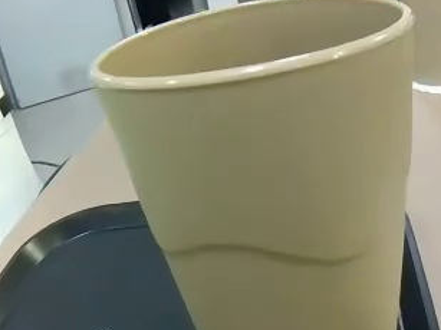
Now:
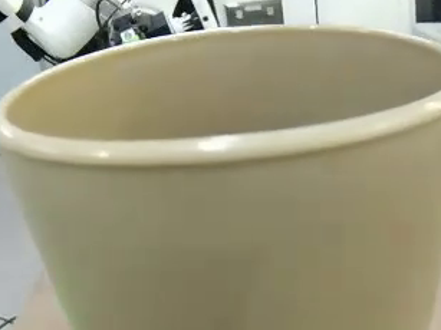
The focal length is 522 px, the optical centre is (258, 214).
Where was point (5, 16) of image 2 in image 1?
out of view
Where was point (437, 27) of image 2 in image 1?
out of view
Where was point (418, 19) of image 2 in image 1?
out of view
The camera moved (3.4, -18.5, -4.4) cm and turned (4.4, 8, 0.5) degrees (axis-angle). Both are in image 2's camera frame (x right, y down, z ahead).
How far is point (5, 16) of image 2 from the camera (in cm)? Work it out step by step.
Same point in image 1: out of view, so can't triangulate
Depth by eye ≈ 67.6 cm
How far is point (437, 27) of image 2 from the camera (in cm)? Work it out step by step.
Same point in image 1: out of view, so can't triangulate
Depth by eye ≈ 285.1 cm
